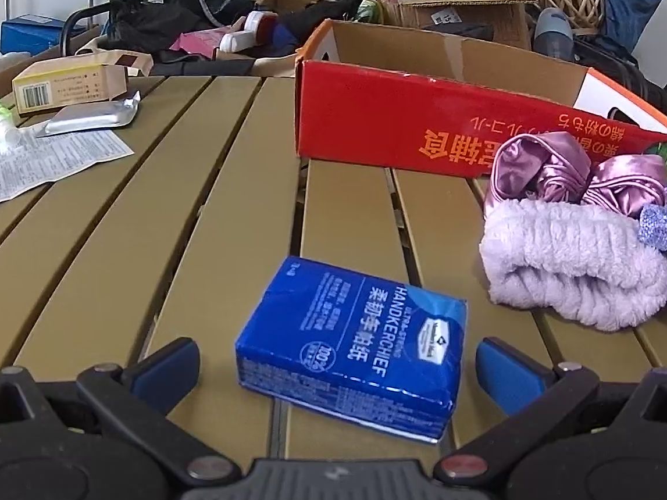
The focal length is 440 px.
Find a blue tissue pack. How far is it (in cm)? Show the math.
Position in the image: (352, 346)
Edge pixels: (250, 316), (461, 377)
Size in the image = sqrt((461 - 250)**2 + (377 - 316)**2) = 220 px
Actual size ~ 7.4 cm
Depth = focal length * actual size / size in the image = 440 * 7.4 / 220 = 14.8 cm
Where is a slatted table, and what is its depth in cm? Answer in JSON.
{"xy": [110, 253], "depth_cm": 20.5}
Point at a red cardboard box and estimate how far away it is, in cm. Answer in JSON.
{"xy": [435, 120], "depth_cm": 28.0}
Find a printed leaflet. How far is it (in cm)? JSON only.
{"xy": [11, 171], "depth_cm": 26.1}
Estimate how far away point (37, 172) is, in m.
0.26
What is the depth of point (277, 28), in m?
0.60
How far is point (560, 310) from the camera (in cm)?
18.8
